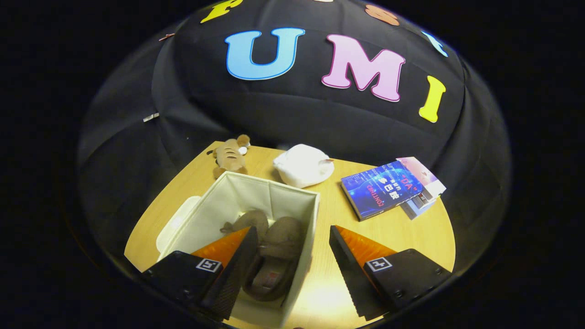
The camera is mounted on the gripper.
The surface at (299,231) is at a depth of 0.297 m.
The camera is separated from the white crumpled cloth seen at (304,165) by 0.421 m.
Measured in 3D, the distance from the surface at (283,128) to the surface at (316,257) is 0.588 m.
